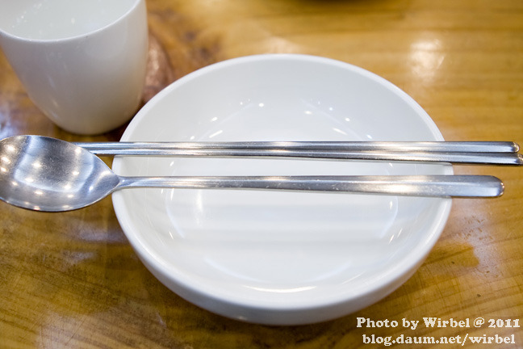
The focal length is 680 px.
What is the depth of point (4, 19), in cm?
30.2
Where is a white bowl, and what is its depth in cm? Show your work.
Location: (278, 224)
Edge pixels: (115, 193), (449, 200)
Size in the image = √((449 - 115)² + (200 - 193)²) = 334 px
Actual size ≈ 13.3 cm
Depth = focal length · actual size / size in the image = 680 · 13.3 / 334 = 27.1 cm
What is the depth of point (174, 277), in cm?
22.2
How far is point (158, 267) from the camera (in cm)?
22.5
